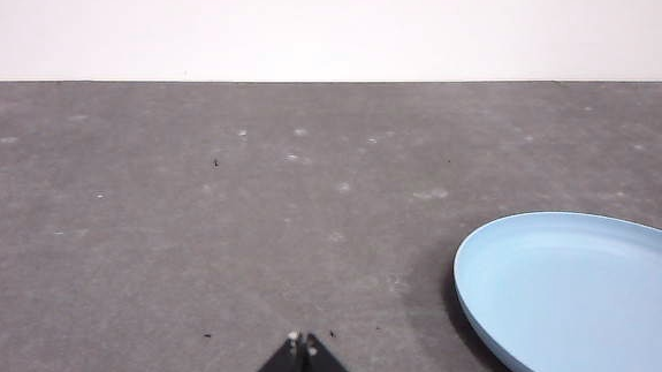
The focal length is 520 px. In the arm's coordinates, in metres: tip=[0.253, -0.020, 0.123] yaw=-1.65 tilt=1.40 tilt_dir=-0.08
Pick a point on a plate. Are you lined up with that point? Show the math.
Plate: pixel (570, 308)
Spot straight below the gripper: below the picture
Offset right in the picture ≈ 0.174 m
Offset up in the picture ≈ 0.168 m
Picture right, in the arm's axes = (cos(yaw), sin(yaw)) = (cos(-1.65), sin(-1.65)) = (-0.079, -0.997)
Picture up, in the arm's axes = (-sin(yaw), cos(yaw)) = (0.997, -0.079)
Move = offset right * picture right + offset up * picture up = 0.174 * (-0.079, -0.997) + 0.168 * (0.997, -0.079) = (0.154, -0.187) m
Target = tip + move = (0.253, -0.020) + (0.154, -0.187) = (0.407, -0.207) m
Length of the move = sqrt(0.154^2 + (-0.187)^2) = 0.242 m
Lined up (within 0.02 m)? 0.242 >= 0.02, so no
